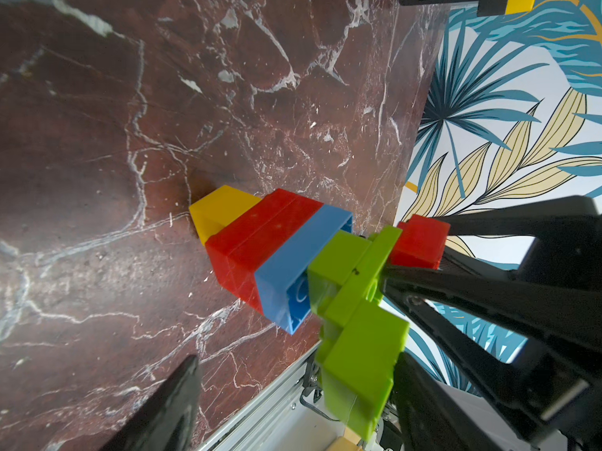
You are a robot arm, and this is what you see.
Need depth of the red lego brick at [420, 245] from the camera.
0.135 m, roughly.
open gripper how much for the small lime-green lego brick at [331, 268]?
About 0.017 m across.
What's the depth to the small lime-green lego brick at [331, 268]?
Its depth is about 0.121 m.
